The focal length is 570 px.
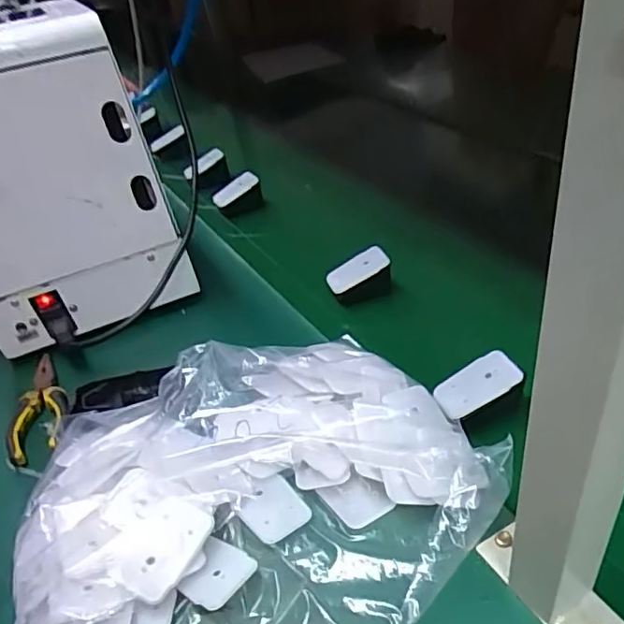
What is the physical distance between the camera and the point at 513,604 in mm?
316

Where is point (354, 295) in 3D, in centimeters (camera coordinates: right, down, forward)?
(5.0, -1.2, 64.6)

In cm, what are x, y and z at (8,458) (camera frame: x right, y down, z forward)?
(-25.8, 13.2, 50.7)

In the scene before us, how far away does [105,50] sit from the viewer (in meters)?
0.553

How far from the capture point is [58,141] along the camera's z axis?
1.889 feet

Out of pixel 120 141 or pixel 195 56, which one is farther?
pixel 195 56

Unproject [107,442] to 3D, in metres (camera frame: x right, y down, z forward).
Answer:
(-0.161, 0.108, 0.464)

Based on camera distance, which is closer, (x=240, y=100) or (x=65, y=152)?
(x=65, y=152)

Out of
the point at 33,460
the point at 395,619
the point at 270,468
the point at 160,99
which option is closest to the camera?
the point at 395,619

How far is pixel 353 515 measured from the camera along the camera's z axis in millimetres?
399

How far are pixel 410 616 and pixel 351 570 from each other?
0.052 metres

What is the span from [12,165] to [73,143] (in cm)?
5.6

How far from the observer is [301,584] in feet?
1.153

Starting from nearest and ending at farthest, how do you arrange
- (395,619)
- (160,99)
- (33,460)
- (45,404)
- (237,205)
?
(395,619) < (33,460) < (45,404) < (237,205) < (160,99)

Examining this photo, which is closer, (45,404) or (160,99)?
(45,404)

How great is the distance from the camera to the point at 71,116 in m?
0.566

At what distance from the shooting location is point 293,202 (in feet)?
3.029

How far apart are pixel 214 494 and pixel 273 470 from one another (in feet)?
0.184

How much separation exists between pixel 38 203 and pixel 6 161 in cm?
4.0

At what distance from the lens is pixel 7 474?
0.495m

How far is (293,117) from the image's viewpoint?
6.099 feet

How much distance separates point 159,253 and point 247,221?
27.9 cm

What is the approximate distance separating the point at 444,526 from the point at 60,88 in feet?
1.565
